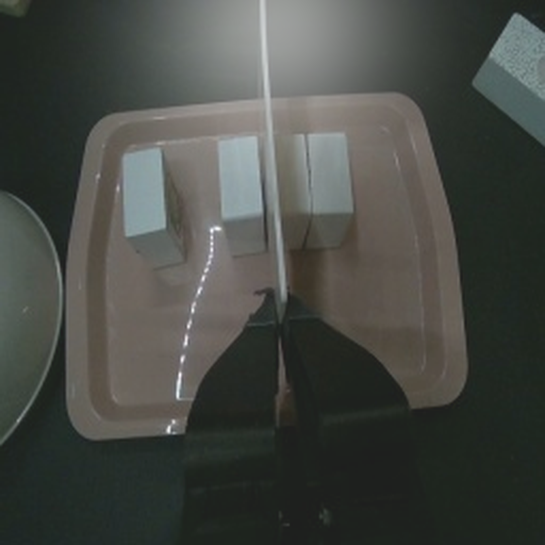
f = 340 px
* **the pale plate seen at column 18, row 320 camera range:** 18.4 centimetres.
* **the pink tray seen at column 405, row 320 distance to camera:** 19.5 centimetres.
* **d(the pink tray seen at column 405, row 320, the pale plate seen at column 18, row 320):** 22.0 centimetres.
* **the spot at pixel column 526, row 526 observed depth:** 17.3 centimetres.
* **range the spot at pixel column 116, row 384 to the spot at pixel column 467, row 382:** 19.7 centimetres.
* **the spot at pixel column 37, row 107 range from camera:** 22.6 centimetres.
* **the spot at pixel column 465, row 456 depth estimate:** 18.0 centimetres.
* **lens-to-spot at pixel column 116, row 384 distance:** 18.3 centimetres.
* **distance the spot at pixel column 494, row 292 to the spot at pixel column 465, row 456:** 7.5 centimetres.
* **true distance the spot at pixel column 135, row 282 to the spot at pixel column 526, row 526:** 23.6 centimetres.
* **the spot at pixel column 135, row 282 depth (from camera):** 19.7 centimetres.
